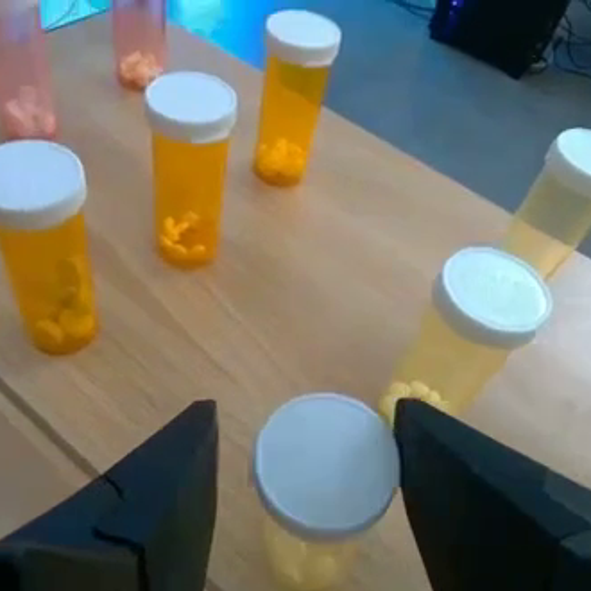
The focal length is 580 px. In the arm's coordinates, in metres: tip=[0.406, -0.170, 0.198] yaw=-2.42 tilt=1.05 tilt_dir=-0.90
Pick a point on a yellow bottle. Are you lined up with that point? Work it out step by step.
Yellow bottle: pixel (323, 488)
Where the gripper would land if it went straight down: (316, 421)
Offset right in the image ~ 0.000 m
Offset up in the image ~ -0.013 m
Image right, in the arm's axes = (cos(yaw), sin(yaw)) = (cos(-2.42), sin(-2.42)) = (-0.751, -0.661)
Image up, in the arm's axes = (-sin(yaw), cos(yaw)) = (0.661, -0.751)
Move = offset right * image right + offset up * image up = 0.000 * (-0.751, -0.661) + (-0.013) * (0.661, -0.751) = (-0.009, 0.010) m
Target = tip + move = (0.406, -0.170) + (-0.009, 0.010) = (0.397, -0.160) m
Length of the move = sqrt((-0.009)**2 + 0.010**2) = 0.013 m
Lined up (within 0.02 m)? 0.013 < 0.02, so yes
